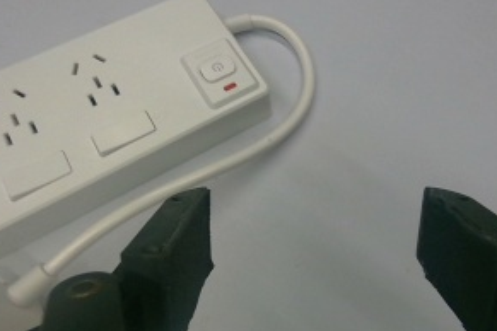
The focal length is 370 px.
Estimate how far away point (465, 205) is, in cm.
8.9
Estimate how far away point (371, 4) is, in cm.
25.1
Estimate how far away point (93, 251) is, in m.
0.189
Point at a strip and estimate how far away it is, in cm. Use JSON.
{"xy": [65, 147], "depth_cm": 18.1}
